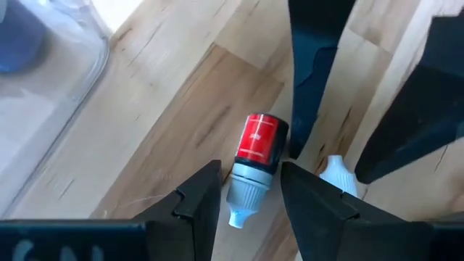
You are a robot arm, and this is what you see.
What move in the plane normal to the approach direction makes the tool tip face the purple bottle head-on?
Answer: Left 119 mm; up 65 mm.
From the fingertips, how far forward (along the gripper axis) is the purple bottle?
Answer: 33 mm.
